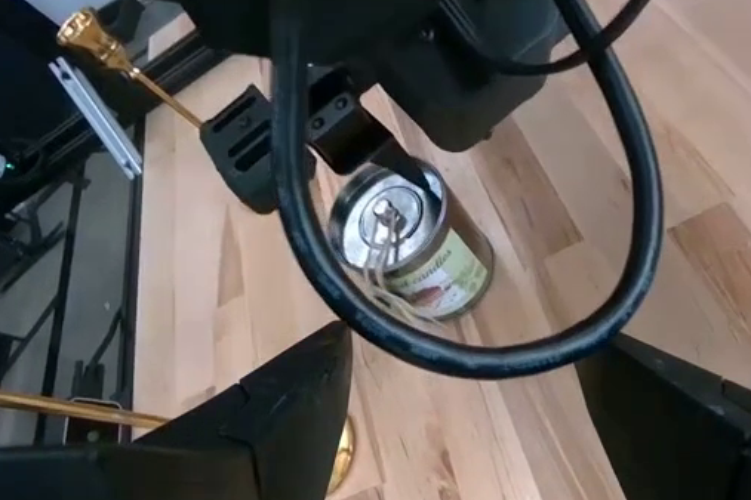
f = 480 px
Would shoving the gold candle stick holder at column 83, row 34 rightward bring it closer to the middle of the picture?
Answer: Yes
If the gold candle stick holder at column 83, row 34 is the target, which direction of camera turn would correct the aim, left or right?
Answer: Left
